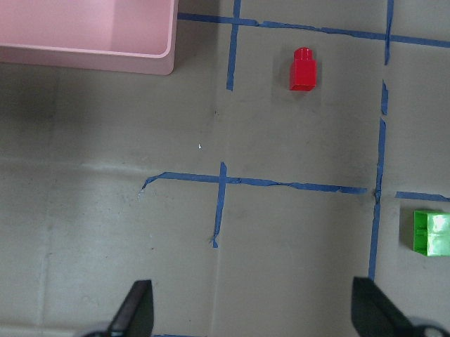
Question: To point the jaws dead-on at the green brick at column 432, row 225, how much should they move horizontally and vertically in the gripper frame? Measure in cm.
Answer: To center the green brick at column 432, row 225 on the tool axis, the gripper moves 28.3 cm to the right and 5.2 cm down.

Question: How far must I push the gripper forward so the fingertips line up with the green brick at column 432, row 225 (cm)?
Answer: The remaining forward travel before the fingers are even with the green brick at column 432, row 225 is 30.2 cm.

